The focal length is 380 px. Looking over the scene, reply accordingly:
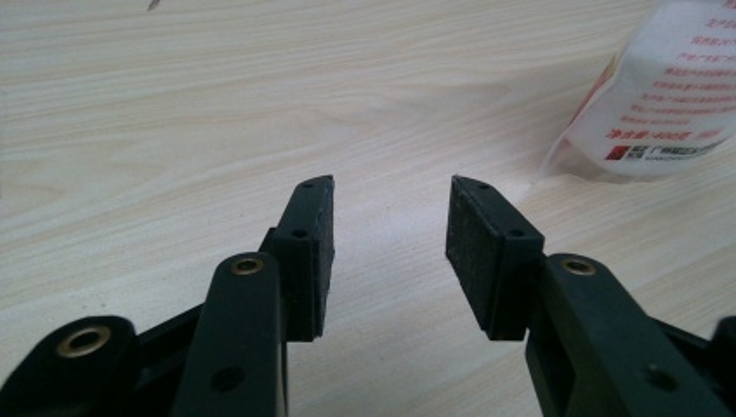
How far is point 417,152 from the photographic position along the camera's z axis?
0.641ft

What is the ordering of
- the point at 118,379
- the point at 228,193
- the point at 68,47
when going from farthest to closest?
1. the point at 68,47
2. the point at 228,193
3. the point at 118,379

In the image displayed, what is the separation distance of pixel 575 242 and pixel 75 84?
26.5cm

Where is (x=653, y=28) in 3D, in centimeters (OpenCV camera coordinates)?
(9.9, -6.2, 13.0)

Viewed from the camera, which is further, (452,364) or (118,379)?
(452,364)

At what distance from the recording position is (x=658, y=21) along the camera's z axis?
0.423 feet

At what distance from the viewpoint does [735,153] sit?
219 millimetres

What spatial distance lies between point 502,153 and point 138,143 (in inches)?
7.24

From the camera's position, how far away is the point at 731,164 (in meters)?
0.21

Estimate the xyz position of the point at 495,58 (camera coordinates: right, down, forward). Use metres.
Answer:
(0.085, -0.100, 0.250)

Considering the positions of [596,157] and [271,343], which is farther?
[596,157]

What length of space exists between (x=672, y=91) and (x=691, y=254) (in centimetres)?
8.3

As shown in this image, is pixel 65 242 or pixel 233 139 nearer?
pixel 65 242

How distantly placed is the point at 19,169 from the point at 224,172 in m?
0.09

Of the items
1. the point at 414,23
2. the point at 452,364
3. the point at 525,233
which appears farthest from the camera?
the point at 414,23

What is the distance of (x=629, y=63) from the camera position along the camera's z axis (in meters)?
0.14

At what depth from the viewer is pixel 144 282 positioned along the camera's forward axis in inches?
5.64

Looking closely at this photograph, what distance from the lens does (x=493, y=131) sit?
0.21 metres

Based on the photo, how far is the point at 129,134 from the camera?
0.602 ft

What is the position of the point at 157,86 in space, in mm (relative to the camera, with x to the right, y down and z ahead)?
(-115, -67, 204)

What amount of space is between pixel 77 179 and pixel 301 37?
0.15 metres

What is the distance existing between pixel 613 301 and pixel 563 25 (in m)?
0.29

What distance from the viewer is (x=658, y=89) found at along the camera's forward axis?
0.14 meters
